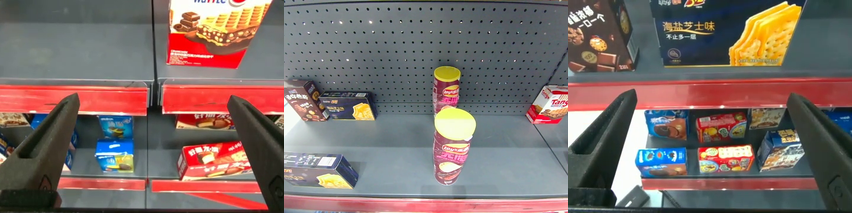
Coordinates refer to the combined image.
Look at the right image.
is pixel (816, 159) nearer to camera compared to pixel (751, 26)
Write 1 for yes and 0 for no.
Answer:
1
How much farther into the scene does pixel (690, 96) lie than pixel (823, 154)? Answer in millimetres. No need to be exact.
Answer:
160 mm
Could you estimate how far pixel (676, 178) is from the camera? Answer in millimetres. No need to be exact.
Answer:
505 mm
Camera-to-pixel (812, 160) range? Answer in millimetres. No need to be exact.
Answer:
103 mm
Q: distance between pixel (690, 96) and pixel (816, 159)? Answer in millimetres. No need to be exact.
Answer:
178 mm
the depth at pixel (790, 31)? Answer in millimetres. No need to be exact.
Answer:
225 mm
